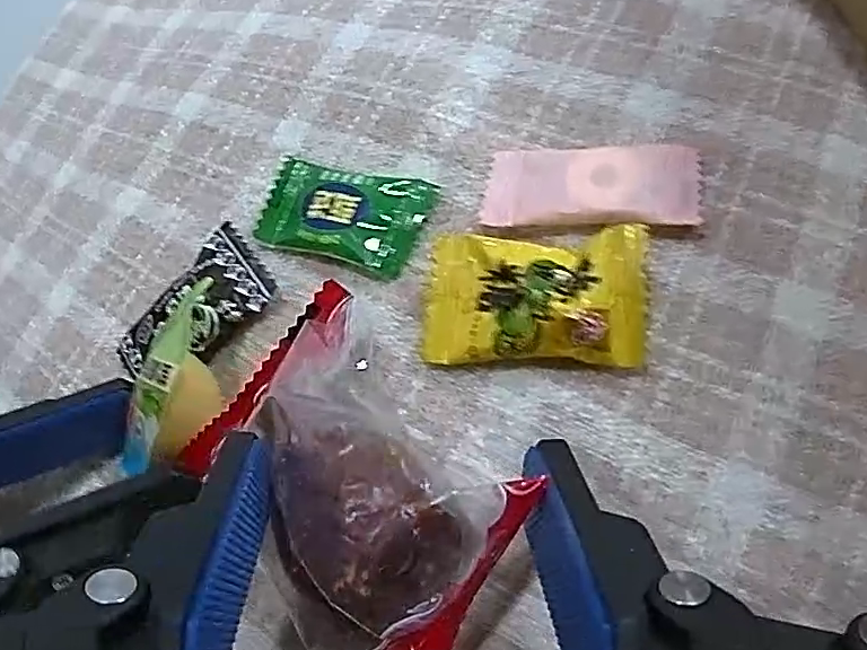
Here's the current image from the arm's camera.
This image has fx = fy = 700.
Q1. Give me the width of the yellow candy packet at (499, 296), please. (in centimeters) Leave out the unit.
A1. 2.3

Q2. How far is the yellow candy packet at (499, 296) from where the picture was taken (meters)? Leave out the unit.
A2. 0.139

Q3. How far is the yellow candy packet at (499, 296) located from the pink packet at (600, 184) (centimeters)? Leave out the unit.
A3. 3.4

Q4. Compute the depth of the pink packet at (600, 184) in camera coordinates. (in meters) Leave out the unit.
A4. 0.144

